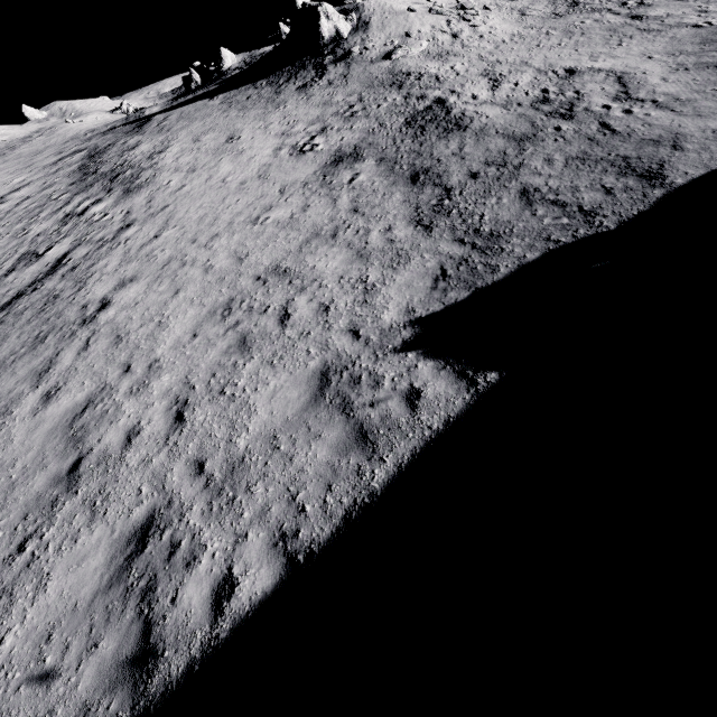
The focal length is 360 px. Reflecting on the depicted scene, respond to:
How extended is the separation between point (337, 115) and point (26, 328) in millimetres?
17063

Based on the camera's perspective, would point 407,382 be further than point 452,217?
No

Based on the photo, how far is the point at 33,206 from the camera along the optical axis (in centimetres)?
1884

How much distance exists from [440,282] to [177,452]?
6.85 meters

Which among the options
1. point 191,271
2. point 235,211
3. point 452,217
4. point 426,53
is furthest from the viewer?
point 426,53

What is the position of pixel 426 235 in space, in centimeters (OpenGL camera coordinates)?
(193, 350, -1022)

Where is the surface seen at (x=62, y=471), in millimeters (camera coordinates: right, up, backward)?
(-5941, -2257, -7188)

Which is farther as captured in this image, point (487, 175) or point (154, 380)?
point (487, 175)

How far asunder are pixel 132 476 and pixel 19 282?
1181 centimetres

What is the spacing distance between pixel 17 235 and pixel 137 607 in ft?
63.3

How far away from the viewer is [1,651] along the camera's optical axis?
16.8 feet

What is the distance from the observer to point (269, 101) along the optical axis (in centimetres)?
2348

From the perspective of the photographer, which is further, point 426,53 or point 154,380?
point 426,53

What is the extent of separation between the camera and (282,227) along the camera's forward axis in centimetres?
1220

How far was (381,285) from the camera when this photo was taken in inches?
360

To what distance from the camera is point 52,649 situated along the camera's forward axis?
500cm

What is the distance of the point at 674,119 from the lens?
11.3 m

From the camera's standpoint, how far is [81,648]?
16.1 feet

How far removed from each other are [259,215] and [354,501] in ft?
37.0

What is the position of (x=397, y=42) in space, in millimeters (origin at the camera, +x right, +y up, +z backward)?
(2643, 21643, -24516)

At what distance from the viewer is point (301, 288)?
9734mm

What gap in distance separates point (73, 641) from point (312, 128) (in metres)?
20.9

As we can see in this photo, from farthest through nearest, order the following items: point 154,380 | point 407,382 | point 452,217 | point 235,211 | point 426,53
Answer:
point 426,53, point 235,211, point 452,217, point 154,380, point 407,382
